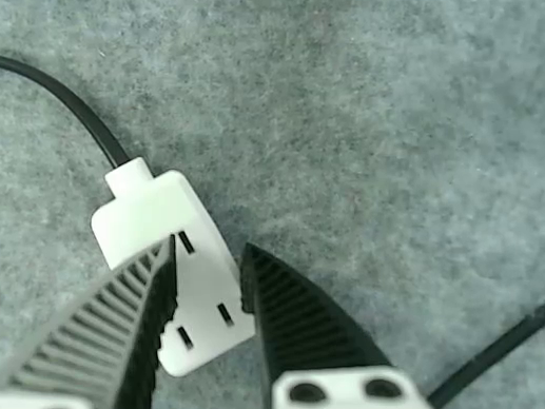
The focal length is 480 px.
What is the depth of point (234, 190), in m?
0.143
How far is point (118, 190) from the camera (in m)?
0.131
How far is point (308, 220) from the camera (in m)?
0.147
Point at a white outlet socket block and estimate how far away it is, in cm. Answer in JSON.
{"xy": [150, 208], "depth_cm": 12.7}
